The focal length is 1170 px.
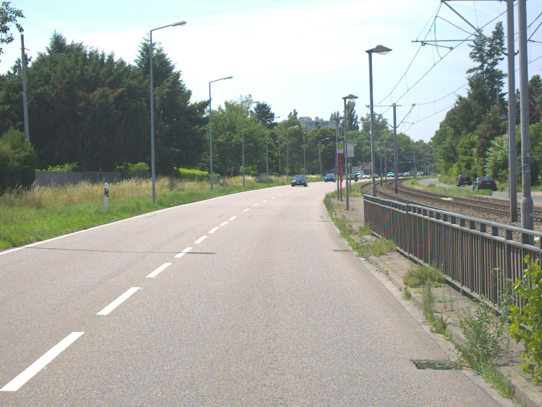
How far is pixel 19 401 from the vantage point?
782cm

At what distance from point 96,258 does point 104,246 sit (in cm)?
306

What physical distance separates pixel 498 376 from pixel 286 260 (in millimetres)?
11260

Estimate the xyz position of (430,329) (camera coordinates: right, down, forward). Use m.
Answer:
(1.56, 1.22, 11.41)

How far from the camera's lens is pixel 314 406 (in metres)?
7.66

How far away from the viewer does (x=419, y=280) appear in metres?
15.1

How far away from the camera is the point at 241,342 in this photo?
34.4ft

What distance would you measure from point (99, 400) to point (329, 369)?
2094 mm

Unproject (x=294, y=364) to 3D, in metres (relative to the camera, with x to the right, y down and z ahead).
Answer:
(0.19, 1.28, 9.35)

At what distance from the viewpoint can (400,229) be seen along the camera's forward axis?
22.9 meters

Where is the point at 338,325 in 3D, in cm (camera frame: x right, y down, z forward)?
(68, 121, 1170)

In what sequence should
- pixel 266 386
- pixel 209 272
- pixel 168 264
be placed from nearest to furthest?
1. pixel 266 386
2. pixel 209 272
3. pixel 168 264

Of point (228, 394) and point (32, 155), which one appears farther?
point (32, 155)

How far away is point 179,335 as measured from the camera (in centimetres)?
1106

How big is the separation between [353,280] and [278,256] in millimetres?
4461

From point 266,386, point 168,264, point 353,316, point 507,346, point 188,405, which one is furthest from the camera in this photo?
point 168,264

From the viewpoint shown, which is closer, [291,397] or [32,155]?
[291,397]

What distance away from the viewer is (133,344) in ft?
34.0

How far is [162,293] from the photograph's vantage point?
14.5 meters

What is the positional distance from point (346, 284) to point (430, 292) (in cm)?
193

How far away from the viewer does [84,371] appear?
29.0ft

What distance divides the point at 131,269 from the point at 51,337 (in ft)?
23.7
